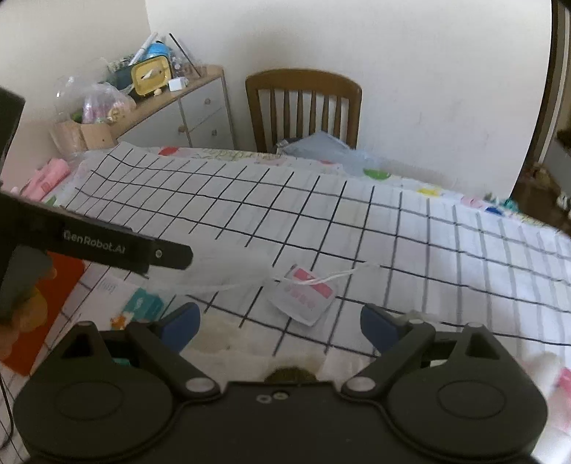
- what is distance of the plush toy at (247, 345) to the camera
No need to be exact. Say it as you would aloud.
- twenty-one centimetres
- is the bag at (303, 297) behind the cluttered dresser at (178, 111) depth-wise
Answer yes or no.
- no
- Estimate the distance from the camera to the point at (166, 311). No need to be exact. Say it as you would aloud.
- twenty-four centimetres
- Which lies at the greater depth: the point at (118, 386) or the point at (374, 172)?
- the point at (374, 172)
- what's the real distance the cluttered dresser at (178, 111) to the plush toy at (247, 345)
No need to be exact. Say it as you would aloud.
- eighty-two centimetres
- Work out how far the point at (154, 339) is from the camera's viewpoint. No need to be exact. Say it as you would aloud.
- seven centimetres
- Along the viewing direction, how far away is the point at (149, 404)? No need to be exact. Say it as you would aloud.
- four centimetres
